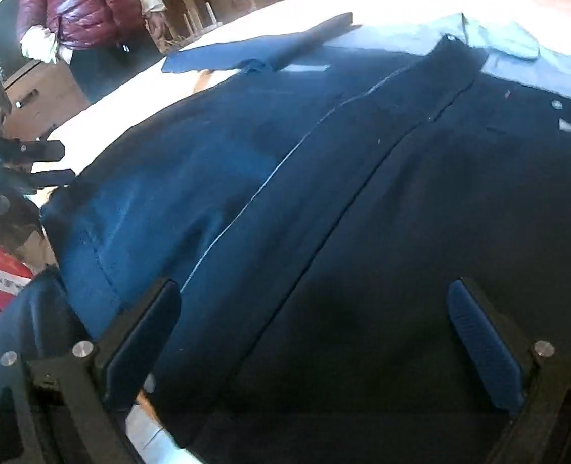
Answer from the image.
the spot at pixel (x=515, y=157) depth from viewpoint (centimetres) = 19
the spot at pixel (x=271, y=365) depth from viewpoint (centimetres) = 15
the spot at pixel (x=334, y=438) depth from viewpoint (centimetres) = 12
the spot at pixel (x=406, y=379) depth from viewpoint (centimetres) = 13
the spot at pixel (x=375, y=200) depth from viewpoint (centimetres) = 21
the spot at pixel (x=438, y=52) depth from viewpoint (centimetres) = 31
